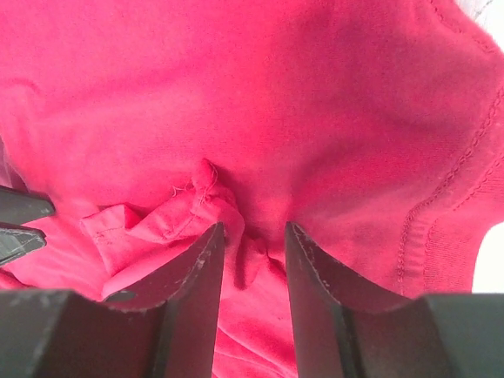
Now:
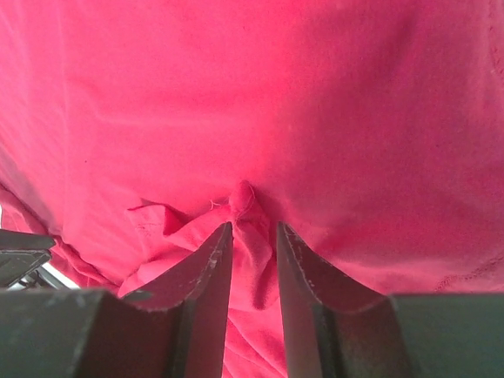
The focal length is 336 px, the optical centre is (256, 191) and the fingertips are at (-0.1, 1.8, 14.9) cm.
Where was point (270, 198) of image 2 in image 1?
[230, 170]
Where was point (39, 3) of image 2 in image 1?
out of view
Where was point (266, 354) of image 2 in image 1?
[252, 345]
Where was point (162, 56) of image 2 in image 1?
[98, 40]
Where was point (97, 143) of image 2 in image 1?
[39, 152]
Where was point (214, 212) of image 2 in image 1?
[178, 197]
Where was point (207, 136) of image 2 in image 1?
[156, 119]
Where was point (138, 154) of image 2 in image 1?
[87, 155]
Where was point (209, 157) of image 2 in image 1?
[162, 141]
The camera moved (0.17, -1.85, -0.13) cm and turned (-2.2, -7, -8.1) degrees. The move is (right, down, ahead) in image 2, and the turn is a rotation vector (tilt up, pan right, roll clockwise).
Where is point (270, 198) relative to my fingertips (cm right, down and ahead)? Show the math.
Same point in image 1: (230, 170)
Lens distortion: small
With the camera's turn undone = (230, 170) rotated by (2.2, 7, 8.1) degrees = (275, 157)
Parallax in y = 157 - 198 = -41 px
Pixels from centre = 157 - 191 = -34 px
Depth = (focal length * move down - pixels from centre * move ahead) / parallax = (336 * (-1.85) - (-34) * (-0.13)) / (-41) = (-621.6 - 4.42) / (-41) = -626.02 / (-41) = 15.3 cm
Right of the camera = (x - centre x) * depth / focal length = (270 - 256) * 15.3 / 336 = 0.6 cm
Down from the camera = (y - centre y) * depth / focal length = (198 - 191) * 15.3 / 336 = 0.3 cm
From the fingertips = (right, down, depth) - fingertips = (0.6, 0.3, 15.3) - (-0.1, 1.8, 14.9) = (0.7, -1.5, 0.4) cm
Between the fingers? maybe
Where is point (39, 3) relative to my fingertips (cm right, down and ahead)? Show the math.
Same point in image 1: out of view, so can't triangulate
Estimated depth ~ 18.9 cm
Right of the camera ~ -12.4 cm
Down from the camera ~ -10.7 cm
From the fingertips = (right, down, depth) - fingertips = (-12.4, -10.7, 18.9) - (-0.1, 1.8, 14.9) = (-12.3, -12.5, 4.0) cm
Between the fingers? no
